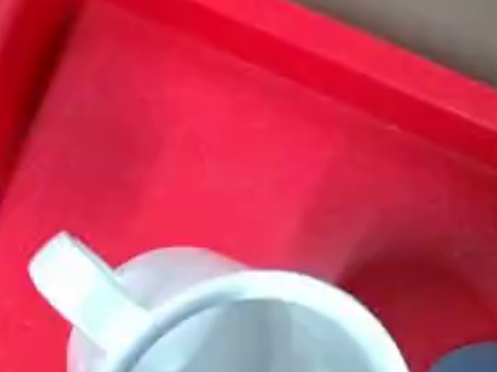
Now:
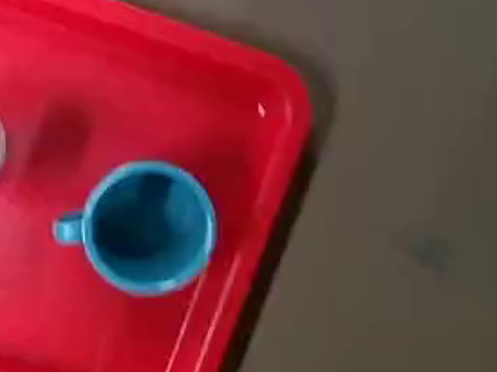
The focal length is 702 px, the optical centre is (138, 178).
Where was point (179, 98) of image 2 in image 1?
out of view
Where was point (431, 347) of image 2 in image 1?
out of view
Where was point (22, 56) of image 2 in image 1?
[327, 166]
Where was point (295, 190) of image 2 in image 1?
out of view
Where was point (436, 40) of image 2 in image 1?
out of view
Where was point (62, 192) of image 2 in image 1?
out of view
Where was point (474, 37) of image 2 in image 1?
out of view
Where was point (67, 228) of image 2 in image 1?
out of view
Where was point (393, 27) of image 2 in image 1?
out of view
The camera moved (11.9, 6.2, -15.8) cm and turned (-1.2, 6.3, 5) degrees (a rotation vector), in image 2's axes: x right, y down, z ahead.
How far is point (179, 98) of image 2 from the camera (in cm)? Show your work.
Match in image 1: out of view, so can't triangulate
Depth ≈ 45.7 cm
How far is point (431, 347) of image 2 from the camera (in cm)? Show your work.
Match in image 1: out of view, so can't triangulate
Depth ≈ 48.5 cm
